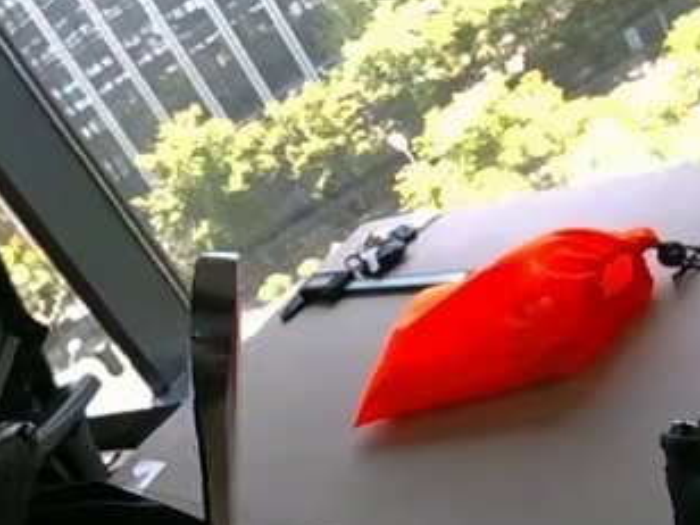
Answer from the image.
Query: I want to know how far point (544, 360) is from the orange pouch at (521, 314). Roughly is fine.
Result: ~3 cm
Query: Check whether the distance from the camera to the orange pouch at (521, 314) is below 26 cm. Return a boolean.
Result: false
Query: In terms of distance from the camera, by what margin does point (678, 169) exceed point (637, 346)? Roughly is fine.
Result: ~17 cm
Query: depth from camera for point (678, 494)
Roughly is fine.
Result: ~10 cm
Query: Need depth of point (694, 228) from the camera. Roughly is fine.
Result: ~62 cm
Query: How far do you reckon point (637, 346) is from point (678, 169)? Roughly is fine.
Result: ~22 cm
